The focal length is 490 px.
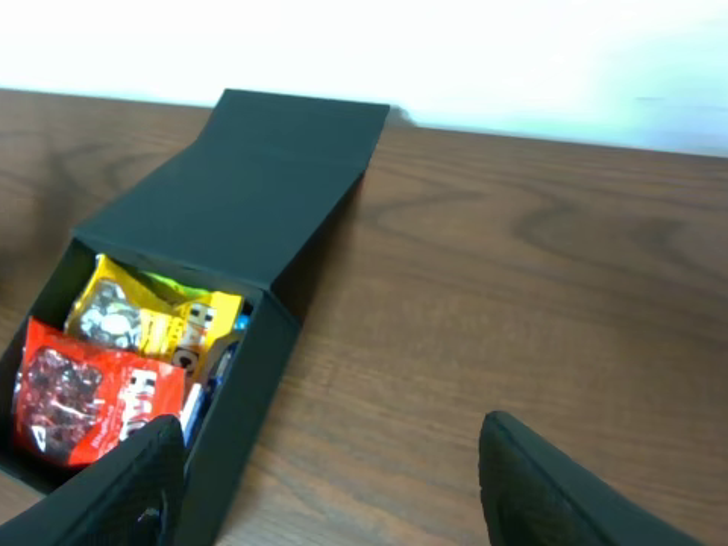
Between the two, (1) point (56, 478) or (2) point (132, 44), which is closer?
(1) point (56, 478)

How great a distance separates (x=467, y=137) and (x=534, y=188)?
0.08 meters

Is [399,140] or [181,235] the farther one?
[399,140]

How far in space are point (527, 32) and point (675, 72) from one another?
117mm

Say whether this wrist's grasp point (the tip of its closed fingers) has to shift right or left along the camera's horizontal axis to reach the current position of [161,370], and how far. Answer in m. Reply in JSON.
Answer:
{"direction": "left", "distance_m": 0.134}

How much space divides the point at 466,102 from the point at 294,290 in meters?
0.24

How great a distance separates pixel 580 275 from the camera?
391 millimetres

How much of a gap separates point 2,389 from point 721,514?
506mm

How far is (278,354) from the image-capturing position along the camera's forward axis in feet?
1.26

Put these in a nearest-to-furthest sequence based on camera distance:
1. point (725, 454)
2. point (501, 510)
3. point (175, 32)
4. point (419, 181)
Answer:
point (501, 510), point (725, 454), point (419, 181), point (175, 32)

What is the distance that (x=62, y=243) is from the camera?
19.92 inches

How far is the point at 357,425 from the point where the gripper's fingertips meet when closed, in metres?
0.29

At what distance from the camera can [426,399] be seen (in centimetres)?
37.1

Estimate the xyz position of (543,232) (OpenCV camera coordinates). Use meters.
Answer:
(0.145, -0.033, 0.411)

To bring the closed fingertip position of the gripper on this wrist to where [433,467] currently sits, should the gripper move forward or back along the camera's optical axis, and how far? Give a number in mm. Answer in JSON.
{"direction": "forward", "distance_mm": 256}

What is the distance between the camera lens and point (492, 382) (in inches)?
14.50

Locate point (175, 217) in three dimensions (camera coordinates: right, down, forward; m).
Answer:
(-0.163, -0.048, 0.413)

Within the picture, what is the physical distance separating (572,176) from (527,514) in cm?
40.3

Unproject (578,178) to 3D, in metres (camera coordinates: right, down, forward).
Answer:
(0.179, -0.080, 0.426)

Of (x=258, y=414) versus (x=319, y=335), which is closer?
(x=258, y=414)

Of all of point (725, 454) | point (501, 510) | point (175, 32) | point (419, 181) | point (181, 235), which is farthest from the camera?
point (175, 32)

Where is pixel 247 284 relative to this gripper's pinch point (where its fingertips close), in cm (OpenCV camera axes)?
(-7.6, -2.6, 25.4)

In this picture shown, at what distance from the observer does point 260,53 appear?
498 millimetres

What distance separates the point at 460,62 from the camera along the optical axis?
1.452 feet

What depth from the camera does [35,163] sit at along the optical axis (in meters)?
0.57

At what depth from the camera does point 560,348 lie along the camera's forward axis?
370mm

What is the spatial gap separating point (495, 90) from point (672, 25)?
5.39 inches
